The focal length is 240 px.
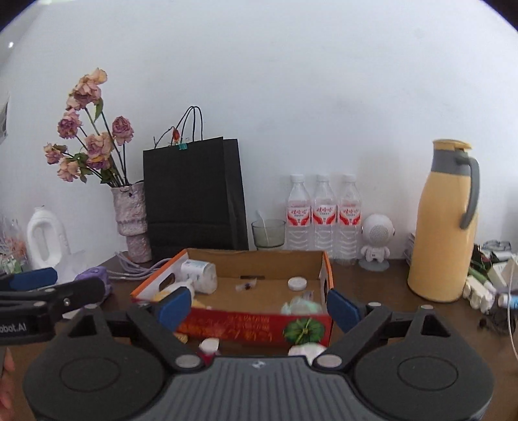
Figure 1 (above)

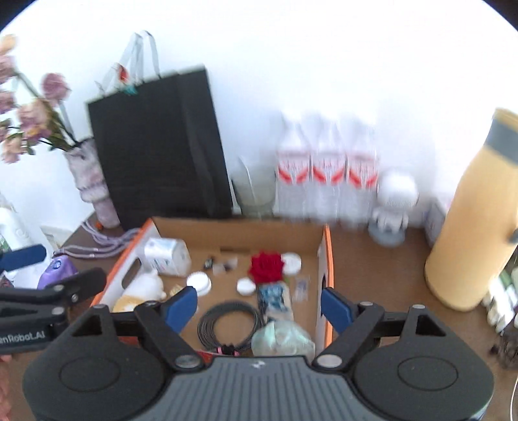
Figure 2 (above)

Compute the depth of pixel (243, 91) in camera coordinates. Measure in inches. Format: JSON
{"value_in": 14.9}
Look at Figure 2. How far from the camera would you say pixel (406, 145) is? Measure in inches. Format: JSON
{"value_in": 14.5}
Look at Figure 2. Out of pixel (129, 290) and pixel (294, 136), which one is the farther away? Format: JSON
{"value": "pixel (294, 136)"}
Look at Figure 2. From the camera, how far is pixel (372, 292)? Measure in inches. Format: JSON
{"value_in": 13.6}
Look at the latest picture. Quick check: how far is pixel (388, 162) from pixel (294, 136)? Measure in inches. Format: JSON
{"value_in": 7.5}
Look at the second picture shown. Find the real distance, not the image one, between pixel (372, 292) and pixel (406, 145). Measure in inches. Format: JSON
{"value_in": 10.9}
